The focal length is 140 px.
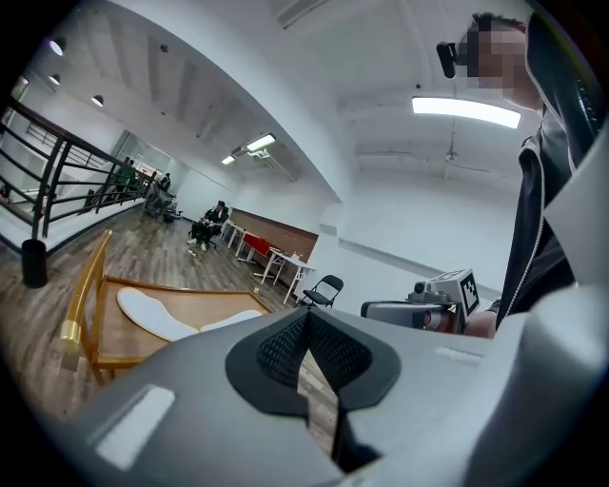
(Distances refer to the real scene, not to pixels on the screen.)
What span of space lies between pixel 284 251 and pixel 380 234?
222.4cm

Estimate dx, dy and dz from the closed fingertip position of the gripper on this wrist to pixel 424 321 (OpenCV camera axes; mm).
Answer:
(124, 40, 10)

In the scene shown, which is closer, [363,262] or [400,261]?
[400,261]

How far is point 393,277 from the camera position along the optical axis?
6.656ft

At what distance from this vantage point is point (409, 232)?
2.00m

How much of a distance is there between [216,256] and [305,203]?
2534mm

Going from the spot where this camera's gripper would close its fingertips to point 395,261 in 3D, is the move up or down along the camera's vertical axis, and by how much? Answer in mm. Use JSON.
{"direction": "down", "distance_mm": 310}

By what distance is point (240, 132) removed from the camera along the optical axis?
3.52m

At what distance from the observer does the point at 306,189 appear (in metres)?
3.74

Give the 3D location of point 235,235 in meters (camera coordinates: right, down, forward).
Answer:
(-2.549, -0.115, 4.794)

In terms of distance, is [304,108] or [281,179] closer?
[304,108]

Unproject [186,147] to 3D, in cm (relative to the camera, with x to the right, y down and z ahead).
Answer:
(-452.9, -340.7, 386.0)

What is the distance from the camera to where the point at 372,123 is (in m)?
1.87

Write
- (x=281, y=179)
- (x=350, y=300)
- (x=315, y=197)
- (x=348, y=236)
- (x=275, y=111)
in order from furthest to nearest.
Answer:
(x=281, y=179), (x=315, y=197), (x=348, y=236), (x=350, y=300), (x=275, y=111)

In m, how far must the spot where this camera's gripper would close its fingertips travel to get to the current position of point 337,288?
2.29

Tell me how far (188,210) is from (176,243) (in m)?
3.10

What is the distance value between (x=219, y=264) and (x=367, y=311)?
10.279ft

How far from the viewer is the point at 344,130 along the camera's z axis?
2.12 meters

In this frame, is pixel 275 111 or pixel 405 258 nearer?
pixel 275 111

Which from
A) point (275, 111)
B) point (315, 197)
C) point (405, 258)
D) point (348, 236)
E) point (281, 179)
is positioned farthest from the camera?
point (281, 179)

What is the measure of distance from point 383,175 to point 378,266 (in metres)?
1.79

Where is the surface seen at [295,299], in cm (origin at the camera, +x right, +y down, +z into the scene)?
(-22.7, 119.4, 268.4)

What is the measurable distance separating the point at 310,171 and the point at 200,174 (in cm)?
506.6

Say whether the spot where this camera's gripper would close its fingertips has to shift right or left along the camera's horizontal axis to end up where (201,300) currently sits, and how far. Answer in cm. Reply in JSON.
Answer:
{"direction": "left", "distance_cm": 41.1}

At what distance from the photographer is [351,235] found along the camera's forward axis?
2.53m

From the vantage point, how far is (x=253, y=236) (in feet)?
11.33

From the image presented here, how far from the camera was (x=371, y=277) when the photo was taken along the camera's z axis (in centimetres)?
221.6
